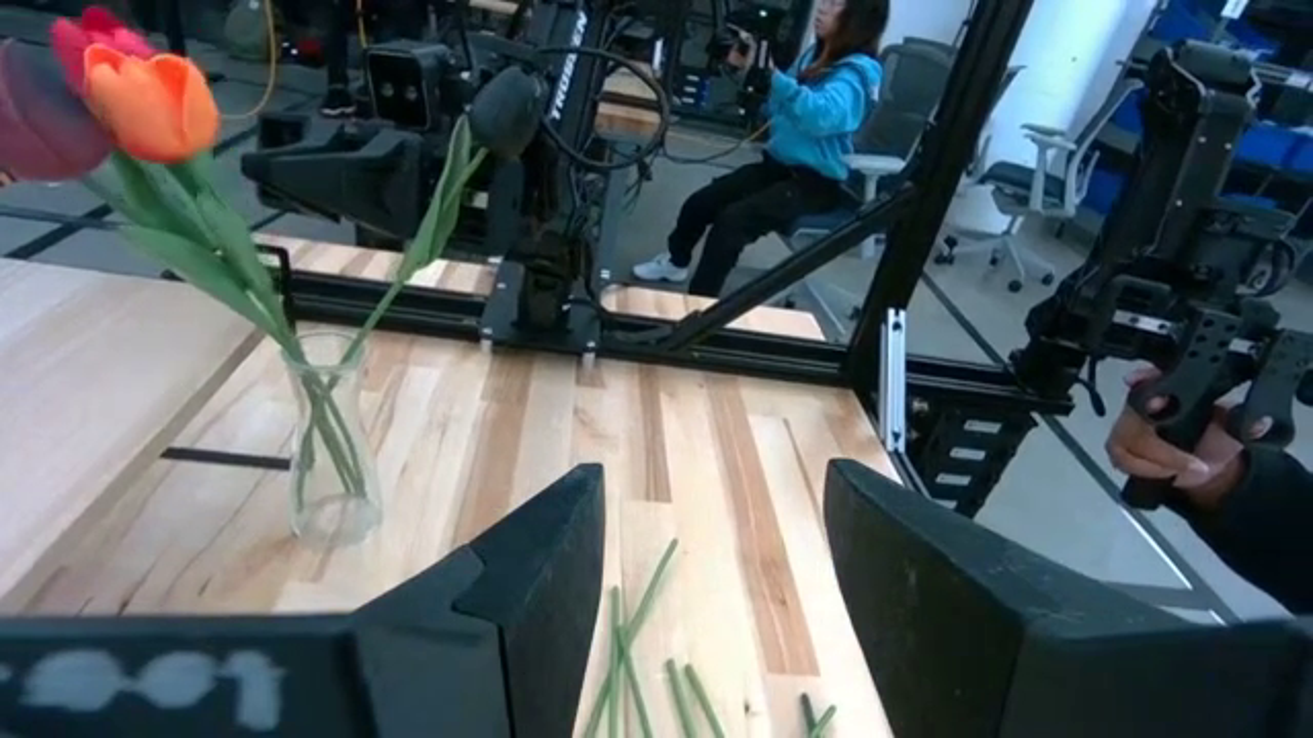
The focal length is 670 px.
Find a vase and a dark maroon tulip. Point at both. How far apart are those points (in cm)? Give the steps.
Vase: pixel (335, 474), depth ≈ 47.9 cm
Dark maroon tulip: pixel (56, 142), depth ≈ 24.3 cm
Difference in the image plane ≈ 15.9 cm
Depth difference = 47.9 - 24.3 = 23.6 cm
Straight-line distance = sqrt(difference in the image plane^2 + depth difference^2) = sqrt(15.9^2 + 23.6^2) = 28.5 cm
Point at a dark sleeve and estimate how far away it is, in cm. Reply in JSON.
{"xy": [1256, 529], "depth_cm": 48.1}
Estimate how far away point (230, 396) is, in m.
0.556
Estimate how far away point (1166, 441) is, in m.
0.492
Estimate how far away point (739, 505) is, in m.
0.566
